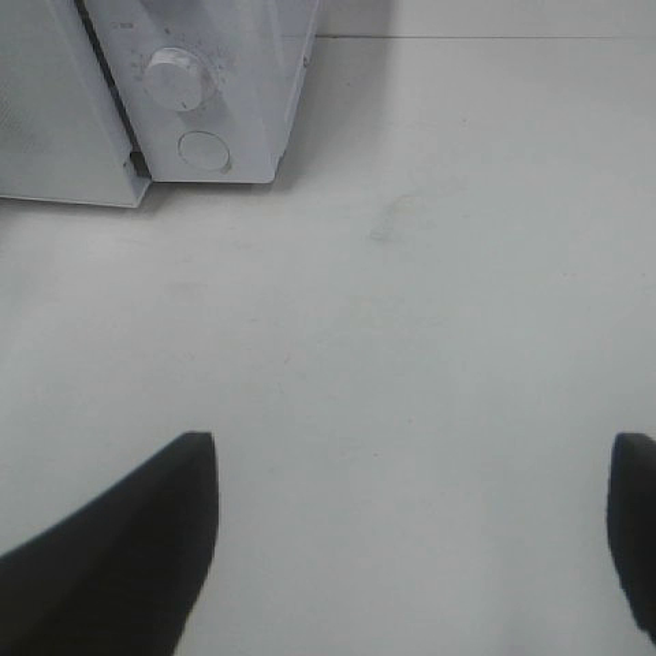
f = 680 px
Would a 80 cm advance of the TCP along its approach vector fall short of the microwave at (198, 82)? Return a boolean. false
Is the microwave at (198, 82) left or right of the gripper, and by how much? left by 0.130 m
